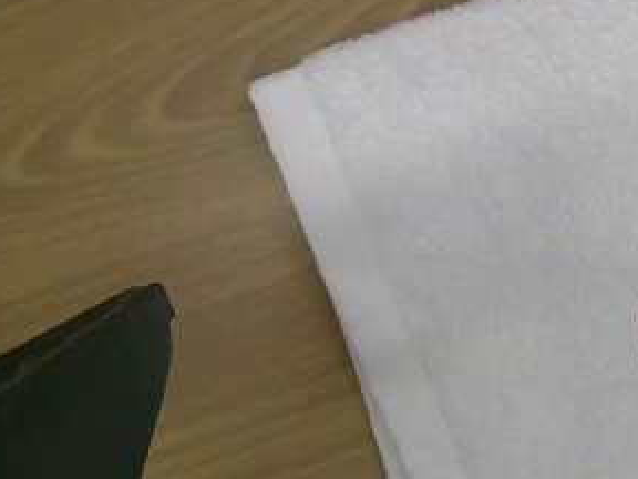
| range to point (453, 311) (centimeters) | 25.1 |
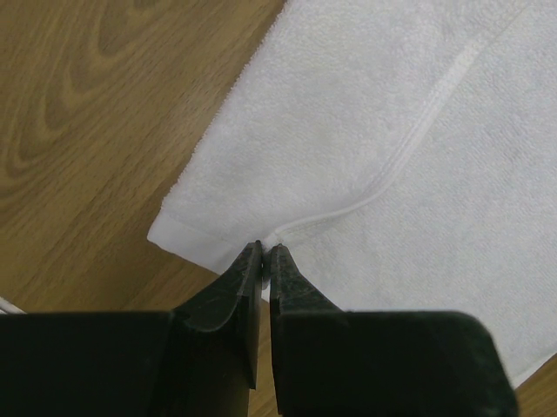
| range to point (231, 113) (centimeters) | 16.5 |
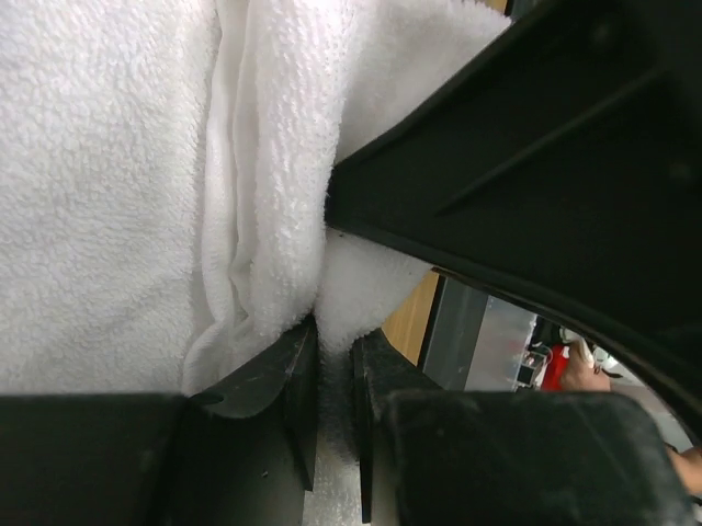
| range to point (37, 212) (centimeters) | 7.5 |
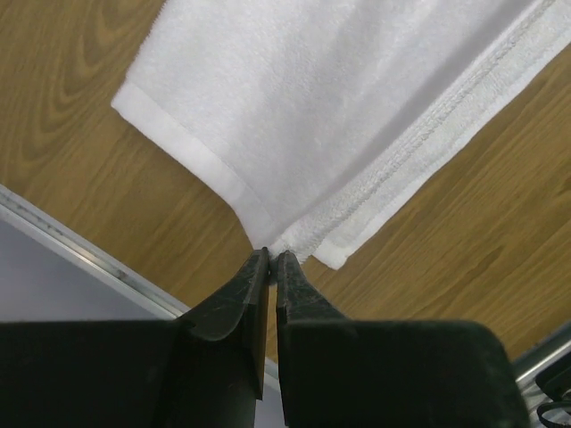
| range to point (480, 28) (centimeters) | 18.8 |
